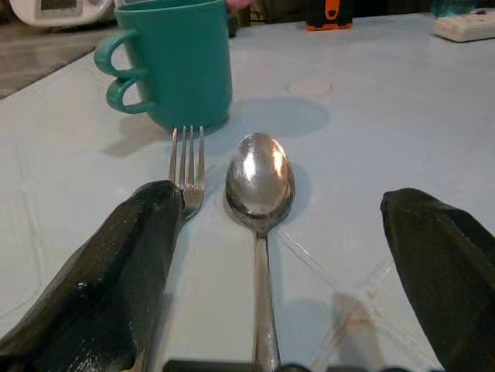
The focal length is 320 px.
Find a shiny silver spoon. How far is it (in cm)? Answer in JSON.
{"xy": [260, 184], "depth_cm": 16.5}
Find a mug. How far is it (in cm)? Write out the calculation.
Pixel: (174, 39)
Edges: (96, 64), (229, 64)
Size in the image = 229 - 96 = 133 px
True size ~ 9.0 cm
Depth = focal length * true size / size in the image = 320 * 9.0 / 133 = 21.7 cm
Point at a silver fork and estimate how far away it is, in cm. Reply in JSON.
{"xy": [193, 189], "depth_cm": 18.6}
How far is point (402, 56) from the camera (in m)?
0.387
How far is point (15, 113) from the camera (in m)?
0.328
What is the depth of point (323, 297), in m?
0.127
